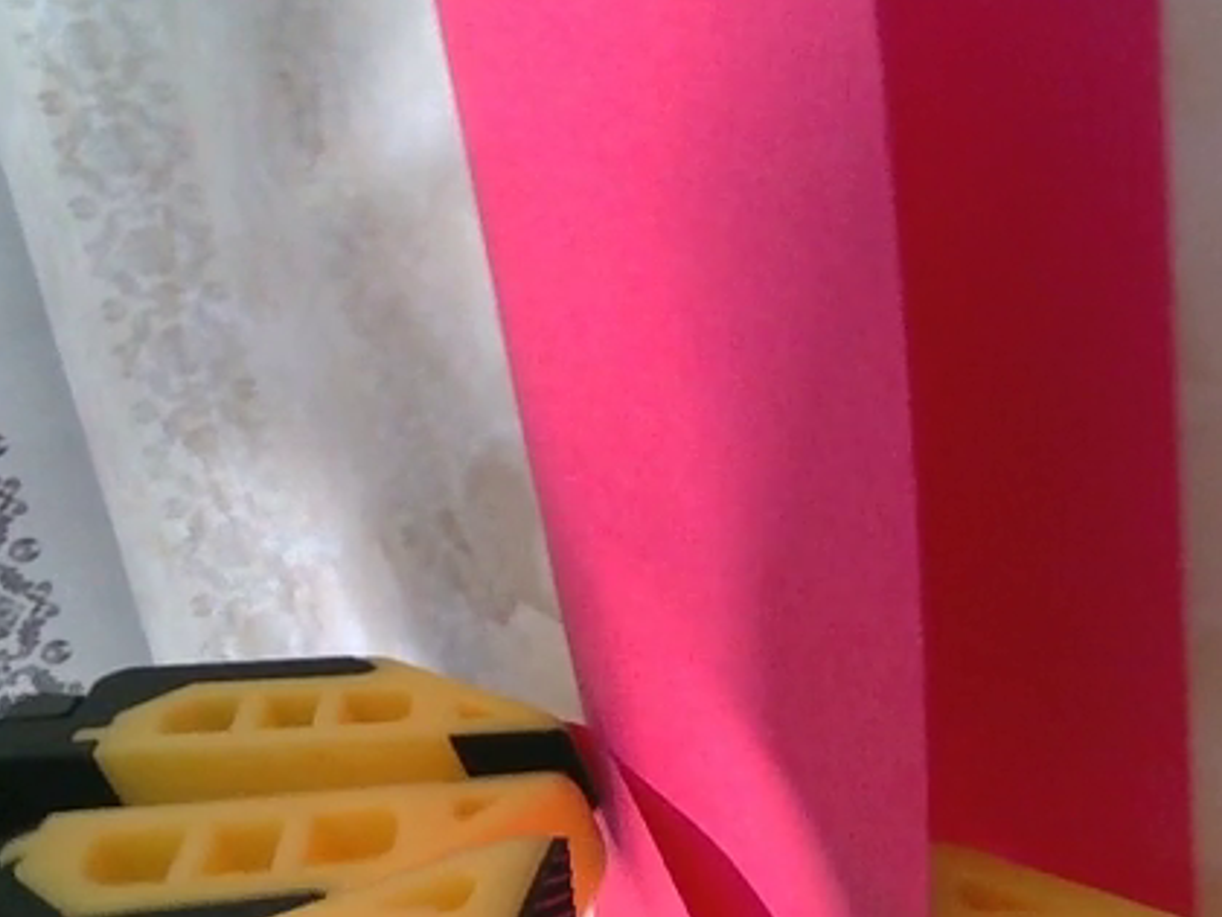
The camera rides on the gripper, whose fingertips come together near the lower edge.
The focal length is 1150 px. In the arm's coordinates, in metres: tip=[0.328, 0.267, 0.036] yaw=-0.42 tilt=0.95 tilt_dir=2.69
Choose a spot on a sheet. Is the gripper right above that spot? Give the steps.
Sheet: at (682, 330)
Where the gripper would land: (815, 837)
Offset right in the image: about -0.025 m
Offset up in the image: about 0.039 m
Image right, in the arm's axes = (cos(yaw), sin(yaw)) = (cos(-0.42), sin(-0.42)) = (0.913, -0.408)
Image up, in the arm's axes = (-sin(yaw), cos(yaw)) = (0.408, 0.913)
Move = offset right * image right + offset up * image up = -0.025 * (0.913, -0.408) + 0.039 * (0.408, 0.913) = (-0.007, 0.046) m
Goal = tip + move = (0.328, 0.267) + (-0.007, 0.046) = (0.321, 0.313) m
Length of the move = sqrt((-0.007)^2 + 0.046^2) = 0.047 m
Lined up (within 0.02 m)? 0.047 >= 0.02, so no
